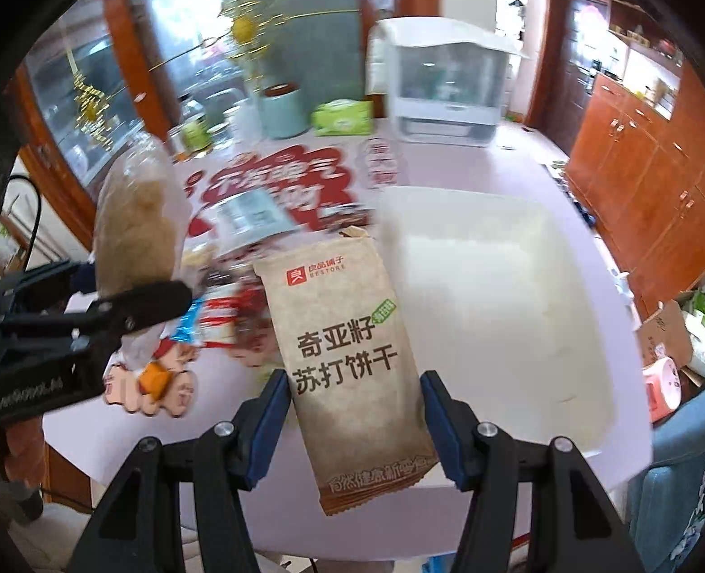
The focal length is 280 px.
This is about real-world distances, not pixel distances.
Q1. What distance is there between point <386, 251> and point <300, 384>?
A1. ~10.3 in.

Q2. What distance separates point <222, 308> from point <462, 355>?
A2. ~10.8 in.

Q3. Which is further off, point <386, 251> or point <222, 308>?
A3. Point <386, 251>.

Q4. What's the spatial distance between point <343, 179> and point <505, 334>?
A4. ~14.3 in.

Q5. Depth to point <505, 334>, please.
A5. ~11.3 in.

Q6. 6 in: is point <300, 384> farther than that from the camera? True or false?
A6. False.

